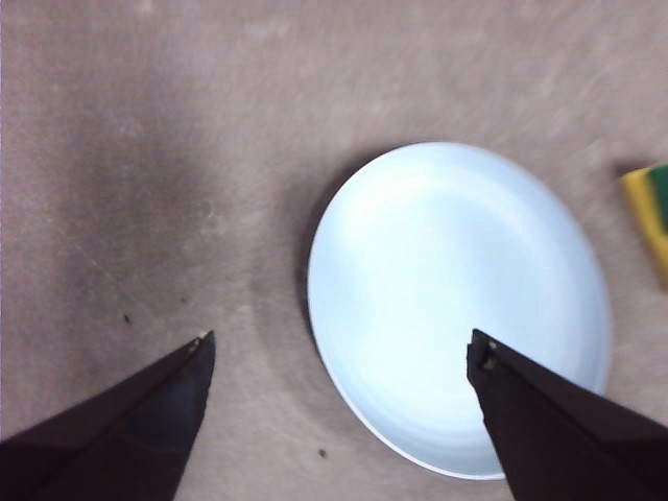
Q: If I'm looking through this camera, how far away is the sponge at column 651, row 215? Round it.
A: about 0.37 m
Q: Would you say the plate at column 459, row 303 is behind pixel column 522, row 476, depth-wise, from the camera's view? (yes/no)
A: yes
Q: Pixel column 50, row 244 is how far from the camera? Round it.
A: about 0.24 m
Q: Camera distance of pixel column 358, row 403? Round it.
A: about 0.26 m
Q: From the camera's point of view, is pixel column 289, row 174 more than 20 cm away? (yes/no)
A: yes
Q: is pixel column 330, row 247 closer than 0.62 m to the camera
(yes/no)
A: yes
